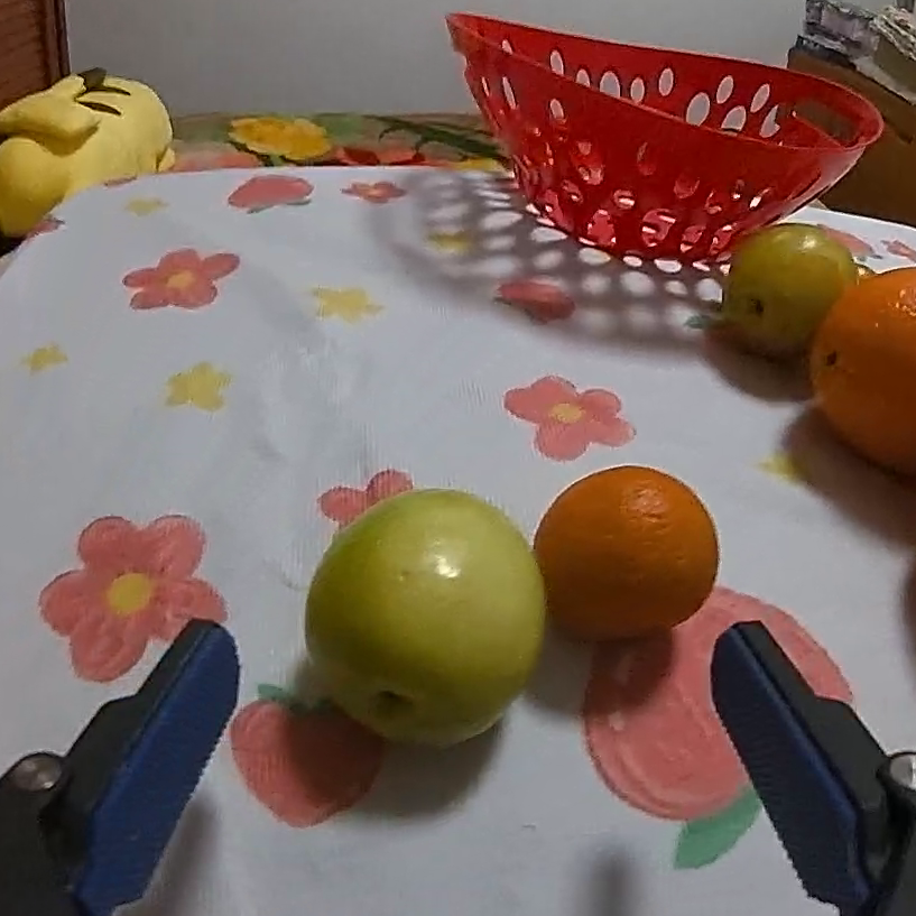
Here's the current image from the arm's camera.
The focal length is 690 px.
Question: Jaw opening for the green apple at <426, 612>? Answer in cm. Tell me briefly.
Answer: The breadth of the green apple at <426, 612> is about 4.7cm.

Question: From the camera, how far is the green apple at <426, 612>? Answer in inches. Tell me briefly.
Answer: The z-distance from the camera to the green apple at <426, 612> is 4.8in.

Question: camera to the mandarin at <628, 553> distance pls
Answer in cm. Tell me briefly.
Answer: The distance between the lens and the mandarin at <628, 553> is 14.5cm.

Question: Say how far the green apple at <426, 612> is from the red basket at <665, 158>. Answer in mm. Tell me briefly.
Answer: The distance of the green apple at <426, 612> from the red basket at <665, 158> is about 223mm.

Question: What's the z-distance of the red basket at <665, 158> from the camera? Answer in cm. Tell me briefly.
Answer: Seen from the camera, the red basket at <665, 158> lies at a depth of 26.3cm.

